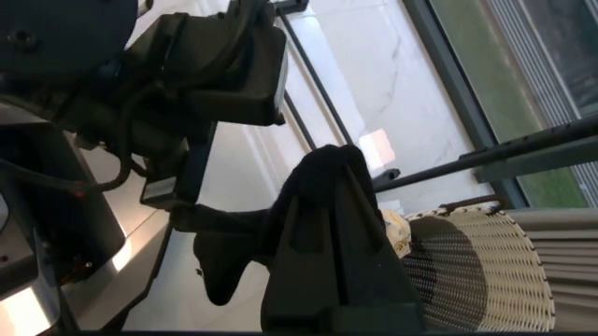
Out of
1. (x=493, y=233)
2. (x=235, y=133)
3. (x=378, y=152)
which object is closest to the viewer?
(x=493, y=233)

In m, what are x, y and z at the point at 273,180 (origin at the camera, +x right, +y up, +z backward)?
(-0.078, -0.034, -0.947)

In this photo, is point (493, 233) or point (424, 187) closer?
point (493, 233)

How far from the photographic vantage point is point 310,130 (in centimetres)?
103.1

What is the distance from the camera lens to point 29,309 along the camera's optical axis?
1.039 feet

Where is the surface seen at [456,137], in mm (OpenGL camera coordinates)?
(679, 138, -1293)

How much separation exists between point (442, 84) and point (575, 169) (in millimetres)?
581

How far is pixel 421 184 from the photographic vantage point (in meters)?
1.172

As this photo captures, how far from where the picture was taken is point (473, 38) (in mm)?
1227

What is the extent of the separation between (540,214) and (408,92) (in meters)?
0.642

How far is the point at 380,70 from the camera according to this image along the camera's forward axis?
3.956 feet

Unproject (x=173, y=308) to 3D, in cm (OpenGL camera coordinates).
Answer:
(-32.6, -36.2, -78.2)

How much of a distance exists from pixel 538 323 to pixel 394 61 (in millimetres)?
990

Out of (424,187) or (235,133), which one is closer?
(235,133)

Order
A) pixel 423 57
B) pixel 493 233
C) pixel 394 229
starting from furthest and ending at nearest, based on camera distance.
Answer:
pixel 423 57, pixel 493 233, pixel 394 229

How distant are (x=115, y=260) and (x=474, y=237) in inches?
31.70

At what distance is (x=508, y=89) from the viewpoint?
1.190 m

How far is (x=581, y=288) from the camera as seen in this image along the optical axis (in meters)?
0.975

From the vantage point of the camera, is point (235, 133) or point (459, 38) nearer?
point (235, 133)

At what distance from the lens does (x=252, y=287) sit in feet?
2.842

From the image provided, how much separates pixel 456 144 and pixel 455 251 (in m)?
0.612

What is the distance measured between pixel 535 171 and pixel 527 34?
497 millimetres

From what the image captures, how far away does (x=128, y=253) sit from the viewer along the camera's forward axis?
21.64 inches
